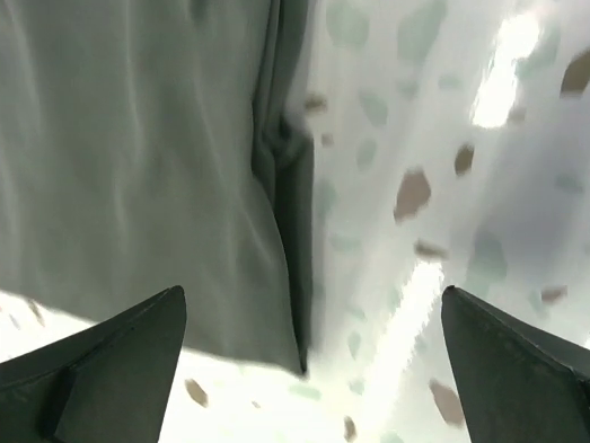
Pixel x=499, y=1 — depth?
A) 8.2 cm
B) 13.4 cm
B)
what depth is pixel x=188, y=320 at
A) 21.0 cm
B) 46.1 cm
C) 101.4 cm
A)
whats closer to the camera pixel x=581, y=117 or pixel x=139, y=179
A) pixel x=581, y=117
B) pixel x=139, y=179
A)
I'm trying to figure out if pixel x=129, y=214 or pixel x=459, y=158 is closer to the camera. Which?
A) pixel x=459, y=158
B) pixel x=129, y=214
A)
